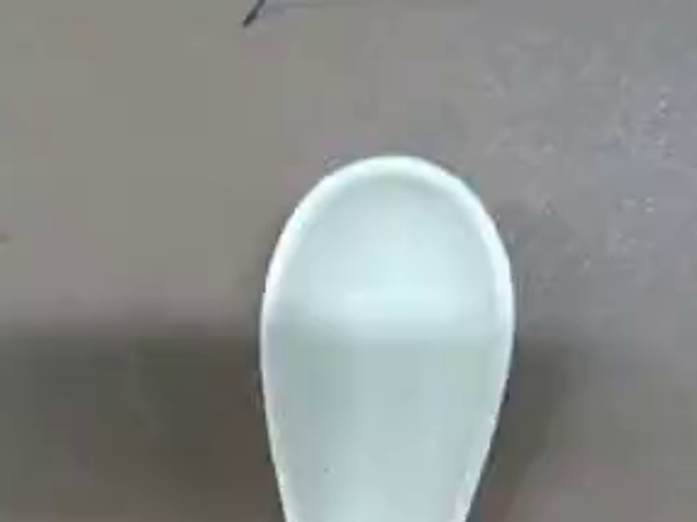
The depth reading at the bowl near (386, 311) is 0.14 m.
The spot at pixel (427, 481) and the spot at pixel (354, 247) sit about 0.04 m from each other.
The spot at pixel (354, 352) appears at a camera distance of 0.14 m.
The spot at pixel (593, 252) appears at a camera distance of 0.15 m.
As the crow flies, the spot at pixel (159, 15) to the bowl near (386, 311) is 0.06 m.
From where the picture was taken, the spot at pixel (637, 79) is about 0.15 m away.
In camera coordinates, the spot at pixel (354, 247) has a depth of 0.14 m.
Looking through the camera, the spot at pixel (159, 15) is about 0.15 m away.
